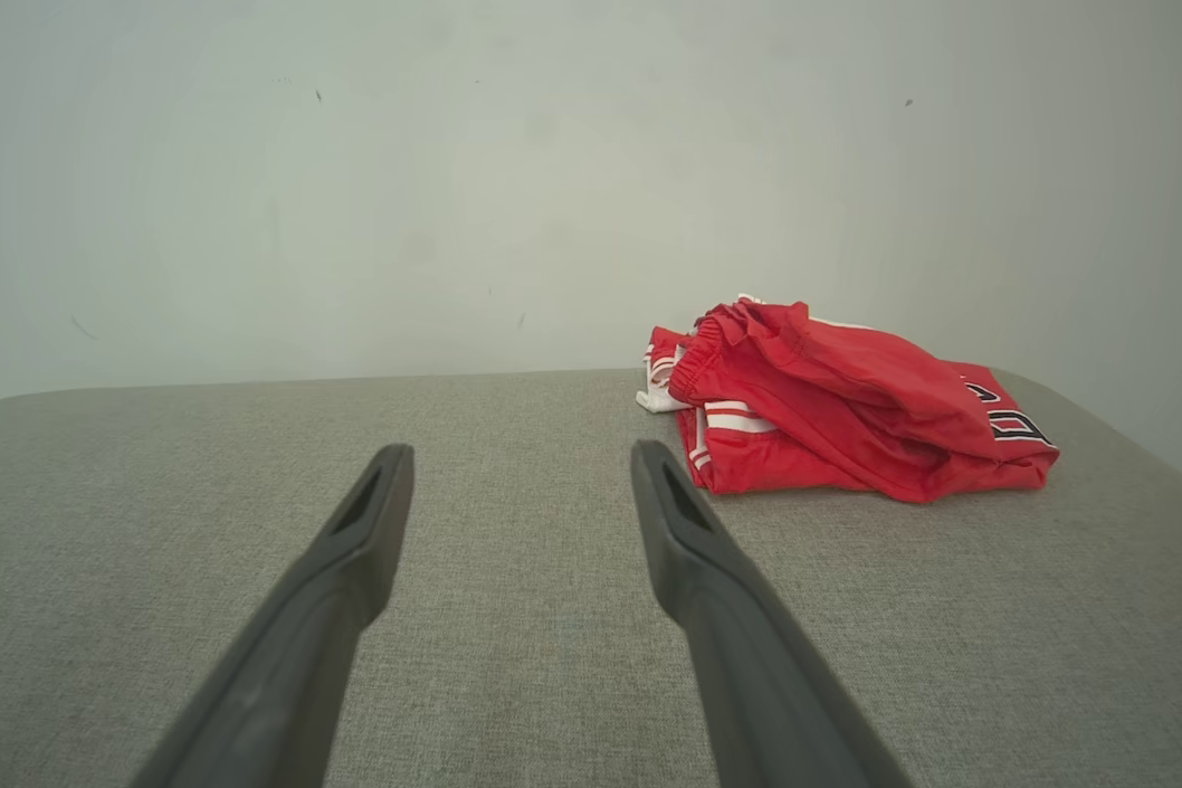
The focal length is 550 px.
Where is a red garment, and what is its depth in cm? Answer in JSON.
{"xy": [840, 409], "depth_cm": 26.9}
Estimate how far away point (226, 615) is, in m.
0.239
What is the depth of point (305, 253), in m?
0.580
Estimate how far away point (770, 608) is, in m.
0.070
